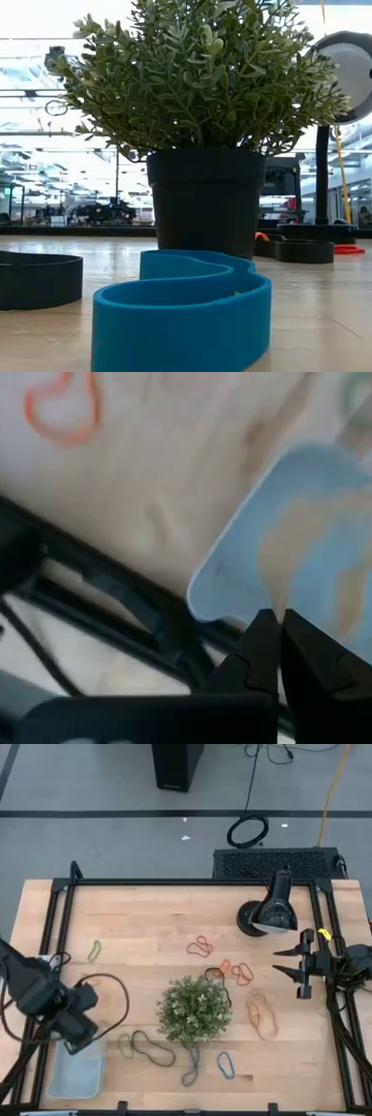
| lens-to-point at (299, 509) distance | 10 inches |
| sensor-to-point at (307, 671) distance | 3 inches |
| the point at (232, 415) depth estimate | 10 inches |
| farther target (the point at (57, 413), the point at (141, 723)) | the point at (57, 413) |
